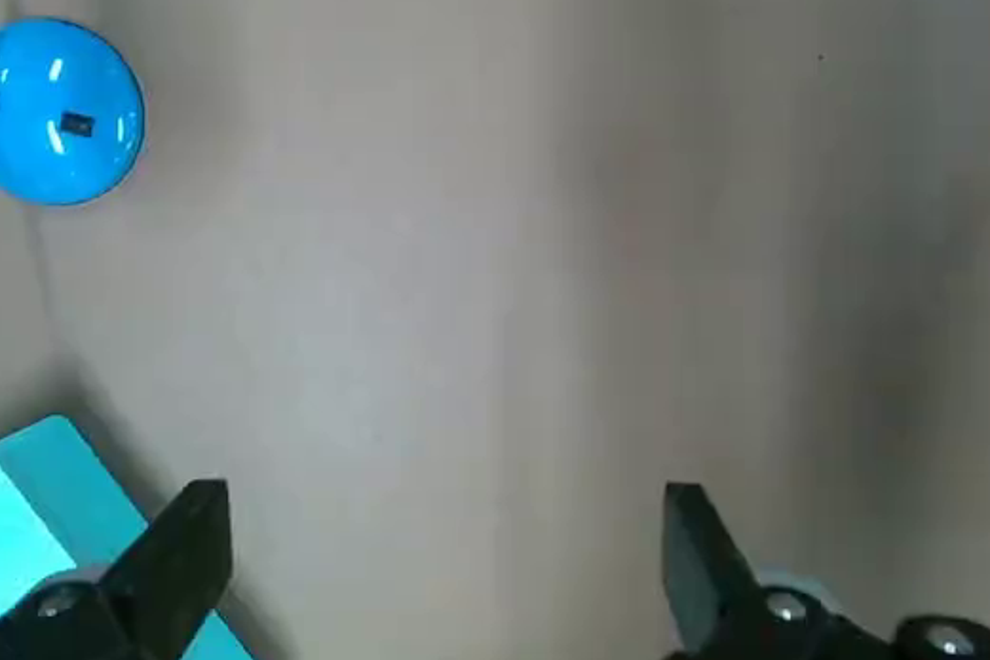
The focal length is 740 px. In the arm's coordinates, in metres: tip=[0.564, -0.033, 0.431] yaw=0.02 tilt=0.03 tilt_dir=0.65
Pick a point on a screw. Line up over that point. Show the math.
Screw: at (945, 638)
Where the gripper would land: (476, 257)
Offset right in the image ~ 0.063 m
Offset up in the image ~ 0.011 m (measured parallel to the ground, though from here the point appears below the landing spot)
Image right, in the arm's axes = (cos(yaw), sin(yaw)) = (cos(0.02), sin(0.02)) = (1.000, 0.020)
Image up, in the arm's axes = (-sin(yaw), cos(yaw)) = (-0.020, 1.000)
Move = offset right * image right + offset up * image up = 0.063 * (1.000, 0.020) + 0.011 * (-0.020, 1.000) = (0.063, 0.012) m
Goal = tip + move = (0.564, -0.033) + (0.063, 0.012) = (0.627, -0.021) m
Length of the move = sqrt(0.063**2 + 0.012**2) = 0.064 m
Lined up already (within 0.02 m)? 0.064 >= 0.02, so no
